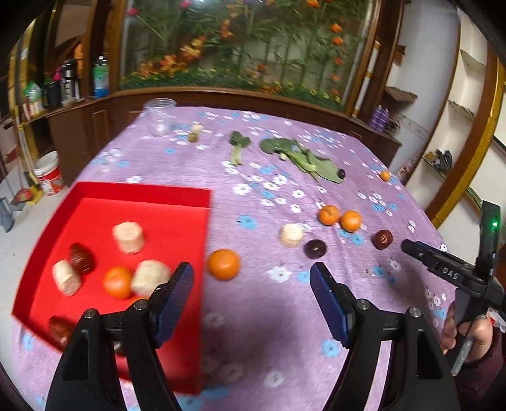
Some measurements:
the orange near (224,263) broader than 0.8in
yes

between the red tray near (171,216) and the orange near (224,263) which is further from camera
the red tray

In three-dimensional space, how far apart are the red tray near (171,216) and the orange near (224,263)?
0.113m

